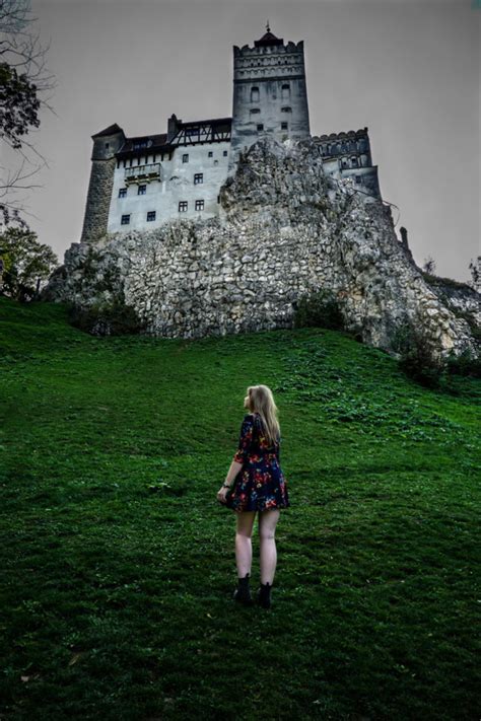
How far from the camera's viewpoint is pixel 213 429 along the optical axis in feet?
59.8

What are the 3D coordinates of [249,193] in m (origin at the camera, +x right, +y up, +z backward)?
(0.95, 18.45, -49.62)

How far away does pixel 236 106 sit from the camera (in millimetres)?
56188

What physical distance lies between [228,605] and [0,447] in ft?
34.2

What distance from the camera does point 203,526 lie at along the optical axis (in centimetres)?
916

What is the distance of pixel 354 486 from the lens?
42.0 ft

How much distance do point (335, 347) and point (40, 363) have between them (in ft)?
68.8

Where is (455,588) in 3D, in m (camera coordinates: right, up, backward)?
(3.31, -3.52, -6.94)

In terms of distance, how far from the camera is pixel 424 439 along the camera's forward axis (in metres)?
18.9

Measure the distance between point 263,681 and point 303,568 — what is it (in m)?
3.02

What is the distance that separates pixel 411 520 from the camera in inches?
394

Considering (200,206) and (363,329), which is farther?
(200,206)

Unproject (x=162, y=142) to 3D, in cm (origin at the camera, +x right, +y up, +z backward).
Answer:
(-1020, 2866, -5916)

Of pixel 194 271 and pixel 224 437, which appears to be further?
pixel 194 271

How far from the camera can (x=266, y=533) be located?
5.90m

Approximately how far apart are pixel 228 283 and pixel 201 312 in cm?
431

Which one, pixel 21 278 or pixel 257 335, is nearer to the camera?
pixel 257 335

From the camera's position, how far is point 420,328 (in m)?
39.2

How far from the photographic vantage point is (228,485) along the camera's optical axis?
5938mm

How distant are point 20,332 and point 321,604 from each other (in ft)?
113

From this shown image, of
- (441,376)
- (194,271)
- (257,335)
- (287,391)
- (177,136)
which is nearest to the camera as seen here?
(287,391)

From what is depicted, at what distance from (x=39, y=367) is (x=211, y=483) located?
1857 cm

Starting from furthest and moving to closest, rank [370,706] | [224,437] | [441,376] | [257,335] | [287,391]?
1. [257,335]
2. [441,376]
3. [287,391]
4. [224,437]
5. [370,706]
